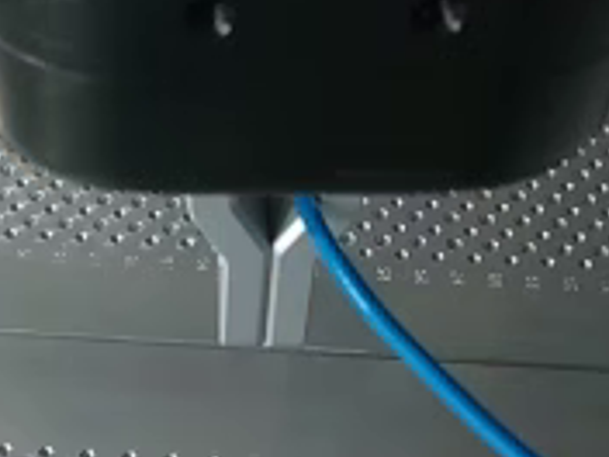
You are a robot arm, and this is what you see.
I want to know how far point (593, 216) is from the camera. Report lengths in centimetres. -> That's 62.8 cm.
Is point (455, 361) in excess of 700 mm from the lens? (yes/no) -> no
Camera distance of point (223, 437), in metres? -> The depth is 0.502 m.
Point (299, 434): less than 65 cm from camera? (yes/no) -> yes
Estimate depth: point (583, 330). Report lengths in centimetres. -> Roughly 57.1 cm from the viewpoint.
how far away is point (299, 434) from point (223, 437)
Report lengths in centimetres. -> About 3.7 cm, straight-line.
